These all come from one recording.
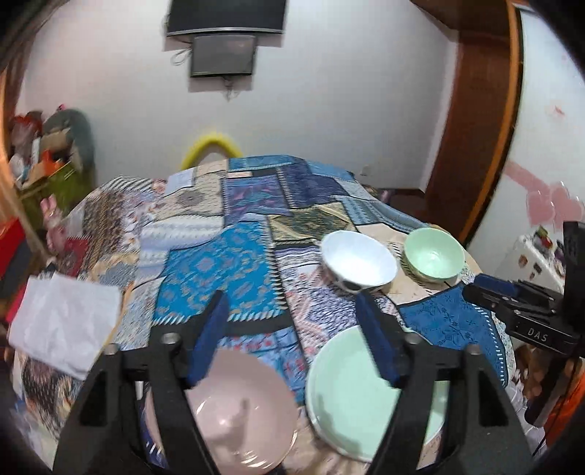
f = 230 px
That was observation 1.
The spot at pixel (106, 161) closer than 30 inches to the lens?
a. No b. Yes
a.
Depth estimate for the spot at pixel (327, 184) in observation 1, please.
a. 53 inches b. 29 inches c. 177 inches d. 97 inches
b.
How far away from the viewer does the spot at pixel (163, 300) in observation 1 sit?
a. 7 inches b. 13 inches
b.
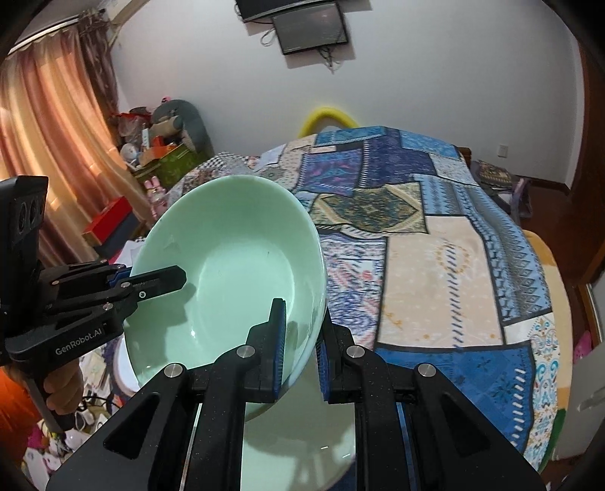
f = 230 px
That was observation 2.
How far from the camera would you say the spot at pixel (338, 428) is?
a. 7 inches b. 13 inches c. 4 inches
a.
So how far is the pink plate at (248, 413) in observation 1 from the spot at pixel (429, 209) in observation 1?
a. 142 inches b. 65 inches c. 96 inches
c.
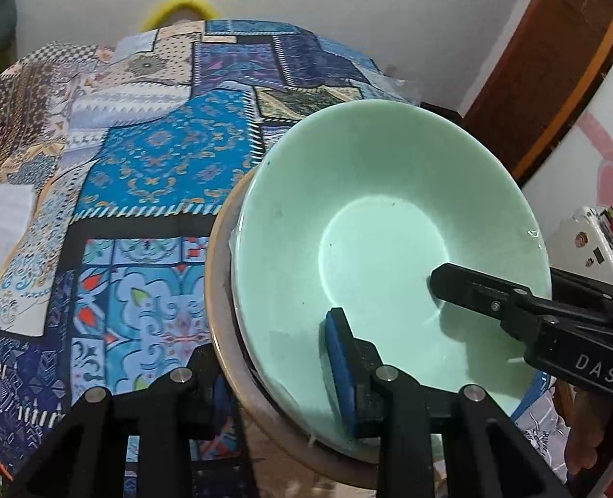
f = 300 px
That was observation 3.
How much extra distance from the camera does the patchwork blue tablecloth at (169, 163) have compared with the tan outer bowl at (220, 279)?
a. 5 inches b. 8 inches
b.
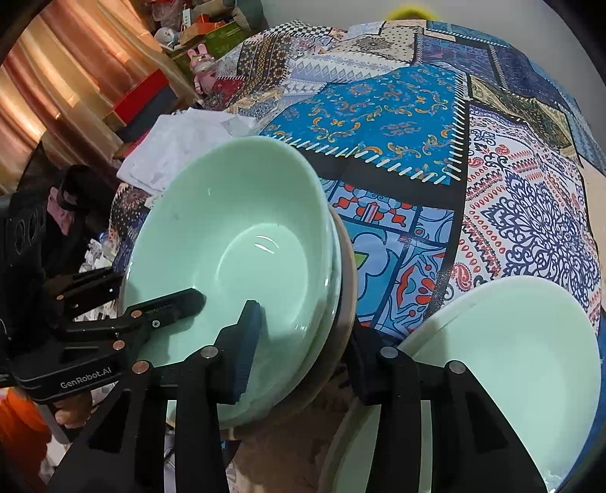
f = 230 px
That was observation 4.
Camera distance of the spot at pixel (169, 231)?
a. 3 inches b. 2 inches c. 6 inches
c.
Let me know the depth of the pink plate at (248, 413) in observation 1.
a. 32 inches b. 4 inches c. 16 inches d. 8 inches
d.
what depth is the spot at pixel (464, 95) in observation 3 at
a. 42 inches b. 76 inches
b.
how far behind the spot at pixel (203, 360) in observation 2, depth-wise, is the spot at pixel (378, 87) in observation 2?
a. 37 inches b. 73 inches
a.
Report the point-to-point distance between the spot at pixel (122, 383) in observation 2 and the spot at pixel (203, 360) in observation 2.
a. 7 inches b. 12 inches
b.
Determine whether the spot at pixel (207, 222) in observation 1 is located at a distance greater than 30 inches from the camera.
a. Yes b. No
b.
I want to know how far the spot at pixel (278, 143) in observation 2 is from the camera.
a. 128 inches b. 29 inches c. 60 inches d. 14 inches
c.
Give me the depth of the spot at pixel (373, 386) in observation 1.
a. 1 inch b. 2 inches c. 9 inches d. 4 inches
c.
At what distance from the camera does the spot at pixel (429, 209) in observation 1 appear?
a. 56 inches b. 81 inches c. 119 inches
b.
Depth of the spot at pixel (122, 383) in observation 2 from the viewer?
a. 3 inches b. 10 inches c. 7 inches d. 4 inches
b.
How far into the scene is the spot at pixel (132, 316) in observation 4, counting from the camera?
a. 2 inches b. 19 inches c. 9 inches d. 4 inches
d.
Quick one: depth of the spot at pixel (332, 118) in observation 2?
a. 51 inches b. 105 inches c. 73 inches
a.
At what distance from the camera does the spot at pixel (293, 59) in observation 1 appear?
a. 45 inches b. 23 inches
a.
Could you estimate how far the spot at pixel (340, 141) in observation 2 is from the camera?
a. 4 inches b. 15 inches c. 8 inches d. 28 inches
d.
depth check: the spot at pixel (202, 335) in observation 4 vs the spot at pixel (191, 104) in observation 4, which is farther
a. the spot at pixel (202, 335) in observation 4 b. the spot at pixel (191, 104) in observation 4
b.
